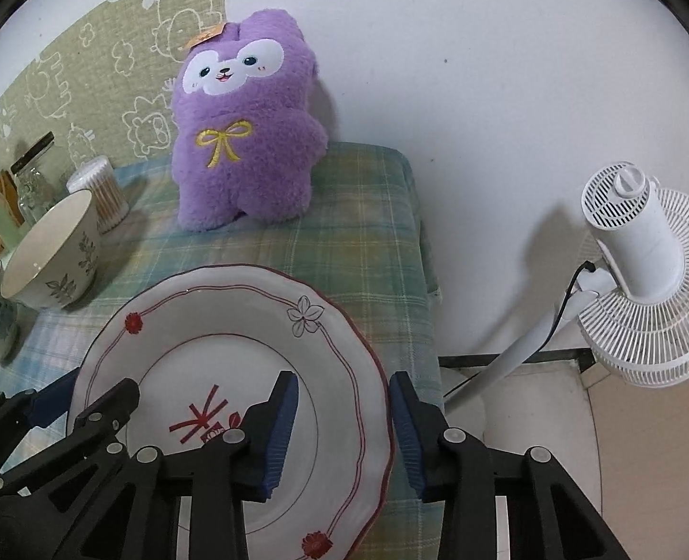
Tell me how far into the scene pixel [137, 351] sits, measured from the camera. Answer in inches. Digits only. 5.5
What depth does the camera see pixel [540, 303] at? Answer in inches. Digits only. 23.1
What's the 3D distance pixel [110, 431] to pixel [429, 439]? Answer in inches. Digits only. 4.9
Report the depth value at pixel [429, 439]. Answer in inches. Digits only. 2.9
Range to pixel [545, 233]? Answer in inches. Digits only. 16.6
What is the depth value of pixel [163, 200]? Answer in inches. Digits only. 10.7
So which is further, pixel [110, 431] or pixel [214, 272]? pixel [214, 272]
